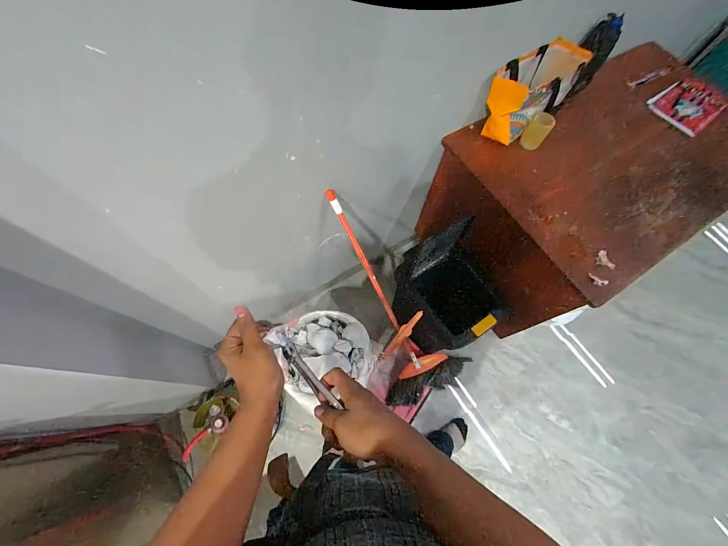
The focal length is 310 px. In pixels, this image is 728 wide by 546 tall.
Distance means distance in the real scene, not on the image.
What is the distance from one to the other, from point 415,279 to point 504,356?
0.587m

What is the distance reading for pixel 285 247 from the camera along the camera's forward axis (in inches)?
40.78

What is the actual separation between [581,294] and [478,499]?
686 millimetres

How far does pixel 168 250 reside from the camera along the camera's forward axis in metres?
0.831

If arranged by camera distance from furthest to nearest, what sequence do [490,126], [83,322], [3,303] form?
[490,126], [83,322], [3,303]

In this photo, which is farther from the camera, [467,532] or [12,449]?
[12,449]

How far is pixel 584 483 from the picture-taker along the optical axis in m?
1.225

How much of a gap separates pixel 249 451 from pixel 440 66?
39.34 inches

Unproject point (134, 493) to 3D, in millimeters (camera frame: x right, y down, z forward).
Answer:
(-764, 735, 1037)

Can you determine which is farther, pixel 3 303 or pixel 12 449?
pixel 12 449

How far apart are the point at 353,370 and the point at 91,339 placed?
27.54 inches

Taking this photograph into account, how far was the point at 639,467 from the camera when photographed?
4.232 ft

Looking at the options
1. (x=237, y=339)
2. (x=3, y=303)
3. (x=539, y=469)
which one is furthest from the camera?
(x=539, y=469)

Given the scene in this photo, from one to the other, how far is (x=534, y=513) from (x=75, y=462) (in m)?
1.540

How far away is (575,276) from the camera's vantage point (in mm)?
824

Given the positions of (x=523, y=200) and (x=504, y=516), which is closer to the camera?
(x=504, y=516)

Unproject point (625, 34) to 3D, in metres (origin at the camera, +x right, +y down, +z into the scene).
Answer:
(1.437, -1.311, 1.706)

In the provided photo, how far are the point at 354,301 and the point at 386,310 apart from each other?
0.383 m

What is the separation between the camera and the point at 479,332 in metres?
1.022

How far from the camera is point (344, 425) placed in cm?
36.4

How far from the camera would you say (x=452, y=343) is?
42.13 inches

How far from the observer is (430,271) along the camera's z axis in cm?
112.6

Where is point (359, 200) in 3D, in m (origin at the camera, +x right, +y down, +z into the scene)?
(-0.015, -0.252, 1.078)
